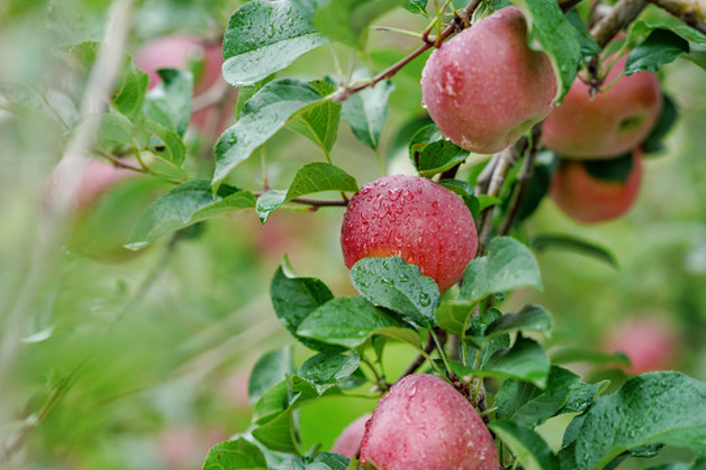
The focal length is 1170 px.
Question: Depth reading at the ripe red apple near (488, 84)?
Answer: 588 mm.

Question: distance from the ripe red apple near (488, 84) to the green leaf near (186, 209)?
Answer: 199 mm.

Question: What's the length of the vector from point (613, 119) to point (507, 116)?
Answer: 307 mm.

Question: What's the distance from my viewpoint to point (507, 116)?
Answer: 594 mm.

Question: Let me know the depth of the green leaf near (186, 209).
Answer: 680 mm.

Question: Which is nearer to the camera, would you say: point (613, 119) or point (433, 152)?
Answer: Point (433, 152).

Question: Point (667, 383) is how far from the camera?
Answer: 592 mm.

